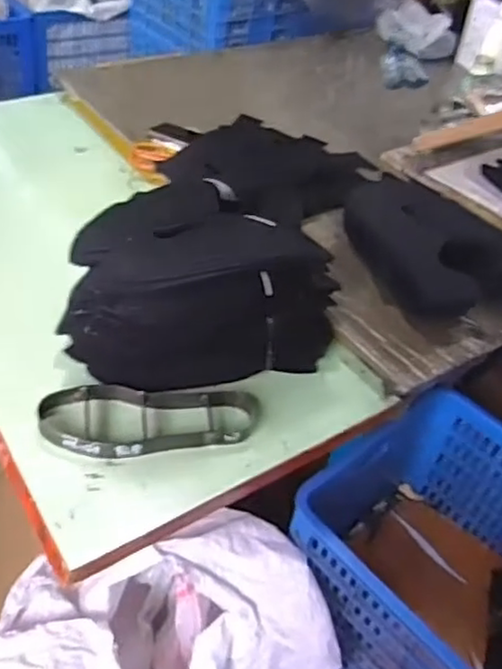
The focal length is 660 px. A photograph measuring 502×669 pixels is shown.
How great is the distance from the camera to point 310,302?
94.3 cm

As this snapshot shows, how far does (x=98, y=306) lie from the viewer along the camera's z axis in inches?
32.38

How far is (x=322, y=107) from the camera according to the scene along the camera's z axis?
5.499ft

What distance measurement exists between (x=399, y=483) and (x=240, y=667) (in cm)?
50.2

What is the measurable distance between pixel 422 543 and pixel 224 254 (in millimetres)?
753

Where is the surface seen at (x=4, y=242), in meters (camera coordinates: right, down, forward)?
(-0.443, -0.166, 1.144)

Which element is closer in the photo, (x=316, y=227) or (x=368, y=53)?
(x=316, y=227)

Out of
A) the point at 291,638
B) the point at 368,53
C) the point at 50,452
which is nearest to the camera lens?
the point at 50,452

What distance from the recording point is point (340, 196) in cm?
128.8

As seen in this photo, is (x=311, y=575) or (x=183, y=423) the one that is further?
(x=311, y=575)

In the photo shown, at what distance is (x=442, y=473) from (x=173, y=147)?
2.701 feet

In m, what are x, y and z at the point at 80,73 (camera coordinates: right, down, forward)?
(-0.455, -0.699, 1.694)

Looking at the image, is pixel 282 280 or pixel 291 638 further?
pixel 291 638

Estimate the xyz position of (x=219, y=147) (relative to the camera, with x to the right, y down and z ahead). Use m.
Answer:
(-0.064, -0.385, 1.336)

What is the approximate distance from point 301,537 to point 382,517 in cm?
33.4

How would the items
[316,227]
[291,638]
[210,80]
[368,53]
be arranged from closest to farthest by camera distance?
[291,638] → [316,227] → [210,80] → [368,53]

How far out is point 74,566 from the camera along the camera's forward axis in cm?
75.4

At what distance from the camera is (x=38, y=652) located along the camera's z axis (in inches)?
39.91

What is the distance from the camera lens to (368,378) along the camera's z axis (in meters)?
1.032

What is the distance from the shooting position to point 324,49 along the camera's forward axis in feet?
6.019

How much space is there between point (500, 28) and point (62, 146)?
3.732 feet

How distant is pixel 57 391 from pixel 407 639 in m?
0.587

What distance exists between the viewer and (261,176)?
1281mm
